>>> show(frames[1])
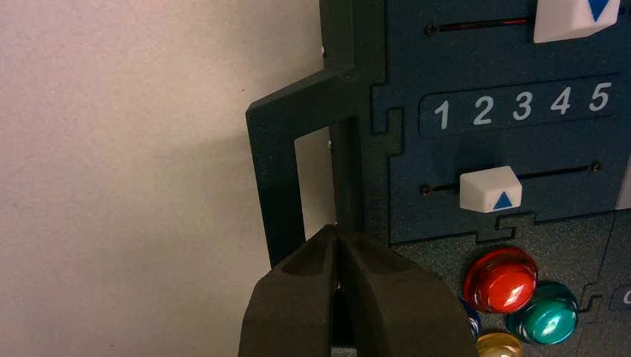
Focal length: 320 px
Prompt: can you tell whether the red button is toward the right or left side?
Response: right

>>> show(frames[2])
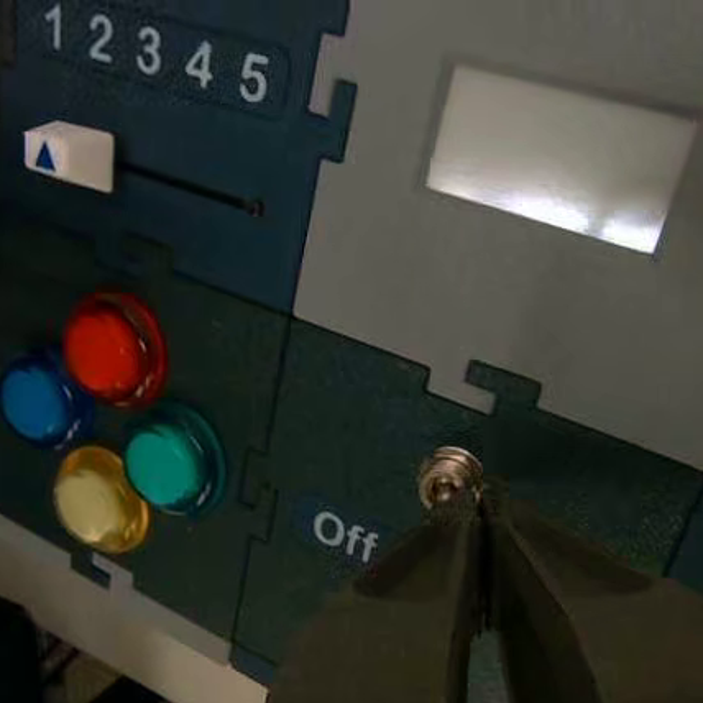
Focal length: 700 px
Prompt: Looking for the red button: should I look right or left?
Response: left

